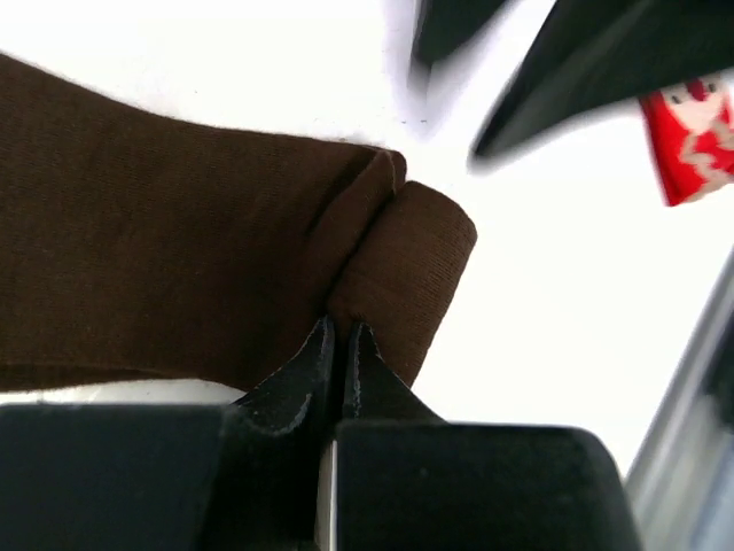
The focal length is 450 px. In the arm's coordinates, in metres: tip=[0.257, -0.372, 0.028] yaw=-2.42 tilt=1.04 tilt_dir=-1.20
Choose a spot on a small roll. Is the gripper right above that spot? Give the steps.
Small roll: pixel (404, 266)
Where the gripper would land: (328, 329)
Error right in the picture ~ 0.015 m
Error up in the picture ~ 0.022 m
Picture right, in the arm's axes = (cos(yaw), sin(yaw)) = (cos(-2.42), sin(-2.42)) = (-0.751, -0.661)
Picture up, in the arm's axes = (-sin(yaw), cos(yaw)) = (0.661, -0.751)
Move = error right * picture right + error up * picture up = 0.015 * (-0.751, -0.661) + 0.022 * (0.661, -0.751) = (0.003, -0.026) m
Goal = tip + move = (0.257, -0.372) + (0.003, -0.026) = (0.260, -0.398) m
Distance to move = sqrt(0.003**2 + (-0.026)**2) = 0.026 m
Lined up (within 0.02 m)? 0.026 >= 0.02, so no
